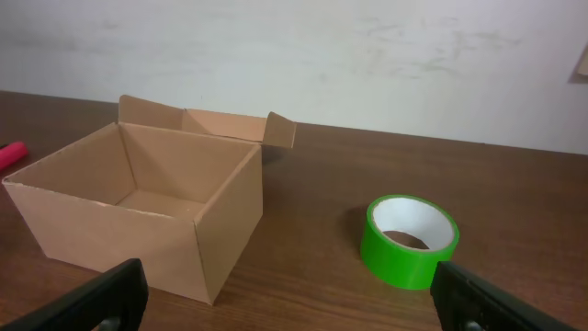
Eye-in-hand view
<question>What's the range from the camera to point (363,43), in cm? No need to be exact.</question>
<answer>Maybe 54cm.</answer>
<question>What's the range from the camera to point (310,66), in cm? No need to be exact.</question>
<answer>Maybe 58cm.</answer>
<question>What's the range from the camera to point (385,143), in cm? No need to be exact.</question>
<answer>Maybe 56cm.</answer>
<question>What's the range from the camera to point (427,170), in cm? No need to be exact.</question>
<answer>Maybe 49cm.</answer>
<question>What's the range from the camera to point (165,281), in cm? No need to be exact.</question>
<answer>Maybe 27cm.</answer>
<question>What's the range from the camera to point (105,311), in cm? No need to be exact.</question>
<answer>Maybe 7cm.</answer>
